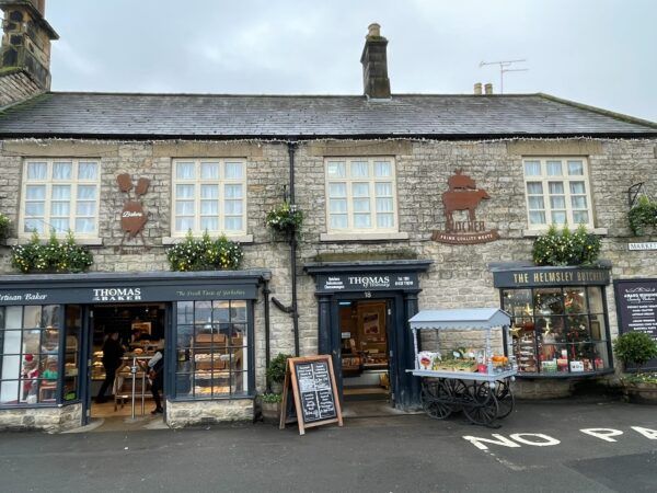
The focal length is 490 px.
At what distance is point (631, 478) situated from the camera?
5.80 metres

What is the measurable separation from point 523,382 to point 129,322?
9.75 m

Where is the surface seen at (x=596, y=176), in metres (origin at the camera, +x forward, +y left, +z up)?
(11.03, -6.04, 1.57)

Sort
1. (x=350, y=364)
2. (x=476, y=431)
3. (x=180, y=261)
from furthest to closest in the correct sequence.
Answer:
(x=350, y=364), (x=180, y=261), (x=476, y=431)

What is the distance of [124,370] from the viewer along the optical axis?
11.0 metres

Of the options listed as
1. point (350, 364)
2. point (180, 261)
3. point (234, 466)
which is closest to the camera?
point (234, 466)

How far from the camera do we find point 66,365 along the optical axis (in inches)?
357

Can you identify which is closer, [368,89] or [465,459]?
[465,459]

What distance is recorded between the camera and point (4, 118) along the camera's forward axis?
10711 millimetres

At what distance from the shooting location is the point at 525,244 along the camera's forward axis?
10.7m

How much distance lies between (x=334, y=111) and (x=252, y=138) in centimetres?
278

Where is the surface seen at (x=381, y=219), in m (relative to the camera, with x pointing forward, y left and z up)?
(10.66, -1.16, 0.59)

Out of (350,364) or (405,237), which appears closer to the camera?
(405,237)

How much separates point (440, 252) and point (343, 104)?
5031 mm

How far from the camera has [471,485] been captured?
5.68 m

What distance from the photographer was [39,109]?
11.5 metres

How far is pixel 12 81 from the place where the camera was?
38.6 feet

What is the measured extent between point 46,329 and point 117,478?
13.4 ft

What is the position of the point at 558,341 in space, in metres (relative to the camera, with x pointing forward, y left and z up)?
(10.38, -4.89, -2.01)

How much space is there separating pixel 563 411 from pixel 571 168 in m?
5.36

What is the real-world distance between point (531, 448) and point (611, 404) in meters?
3.98

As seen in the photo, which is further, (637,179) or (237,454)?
(637,179)

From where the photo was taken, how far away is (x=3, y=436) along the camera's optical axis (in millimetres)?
8367
